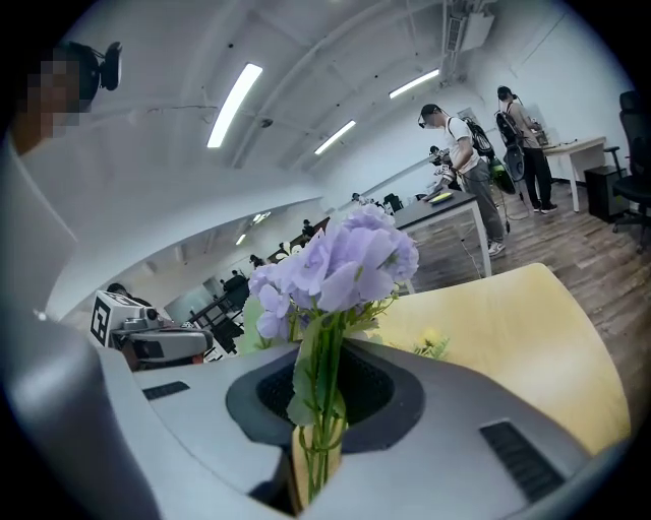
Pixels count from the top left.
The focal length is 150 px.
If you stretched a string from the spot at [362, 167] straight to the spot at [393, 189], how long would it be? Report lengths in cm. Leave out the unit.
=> 130.0
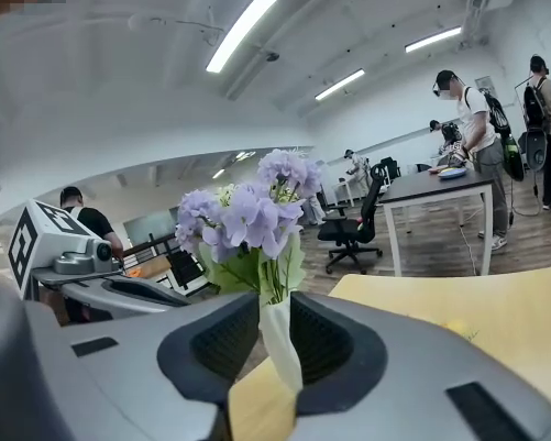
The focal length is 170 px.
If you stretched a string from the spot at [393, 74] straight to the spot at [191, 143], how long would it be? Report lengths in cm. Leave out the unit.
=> 562.5
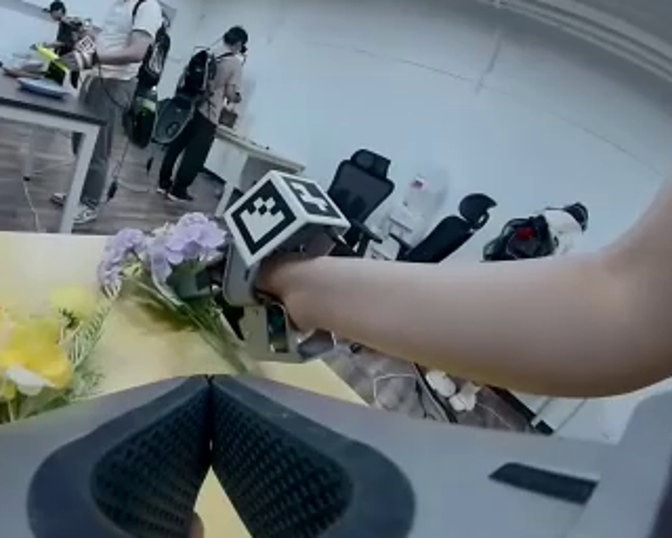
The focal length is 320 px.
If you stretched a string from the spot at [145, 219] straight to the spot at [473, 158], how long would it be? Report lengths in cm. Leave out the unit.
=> 313.0
